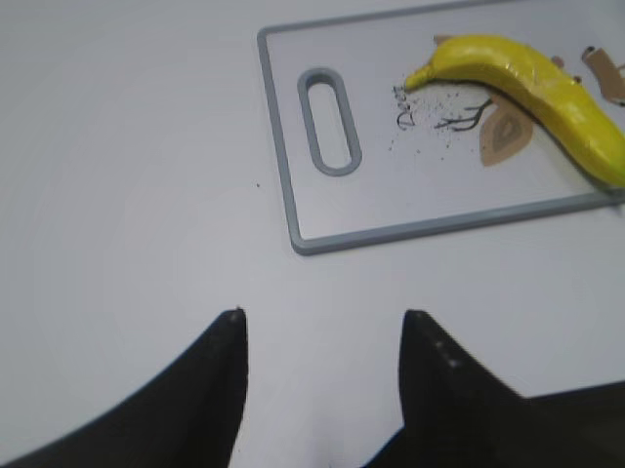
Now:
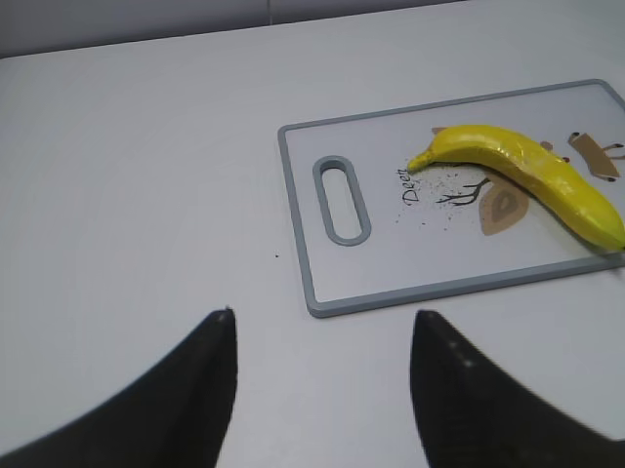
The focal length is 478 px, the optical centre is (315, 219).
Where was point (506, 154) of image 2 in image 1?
[515, 73]
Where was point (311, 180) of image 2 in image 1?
[295, 97]
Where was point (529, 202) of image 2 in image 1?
[534, 129]
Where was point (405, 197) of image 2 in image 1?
[400, 120]
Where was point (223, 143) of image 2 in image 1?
[193, 48]
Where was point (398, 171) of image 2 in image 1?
[394, 88]
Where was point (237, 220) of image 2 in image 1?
[213, 143]
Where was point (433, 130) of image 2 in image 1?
[435, 39]
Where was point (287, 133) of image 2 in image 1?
[268, 36]
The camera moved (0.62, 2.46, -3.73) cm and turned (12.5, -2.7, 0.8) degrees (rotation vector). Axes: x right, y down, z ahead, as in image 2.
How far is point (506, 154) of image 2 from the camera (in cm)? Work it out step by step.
Same point in image 1: (515, 73)
Lens distortion: small
Without the rotation = (515, 73) rotated by (-12.5, 2.7, -0.8) degrees = (532, 177)
Parallax in x = 532 - 506 = 26 px
Pixels from centre = 532 - 315 = 217 px
Depth = (focal length * move right - pixels from centre * move ahead) / parallax = (478 * 0.62 - 217 * (-3.73)) / 26 = (296.36 - (-809.41)) / 26 = 1105.77 / 26 = 42.5 cm
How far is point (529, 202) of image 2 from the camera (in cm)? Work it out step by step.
Same point in image 1: (534, 129)
Lens distortion: small
Without the rotation = (534, 129) rotated by (-12.5, 2.7, -0.8) degrees = (557, 230)
Parallax in x = 557 - 529 = 28 px
Pixels from centre = 557 - 315 = 242 px
Depth = (focal length * move right - pixels from centre * move ahead) / parallax = (478 * 0.62 - 242 * (-3.73)) / 28 = (296.36 - (-902.66)) / 28 = 1199.02 / 28 = 42.8 cm
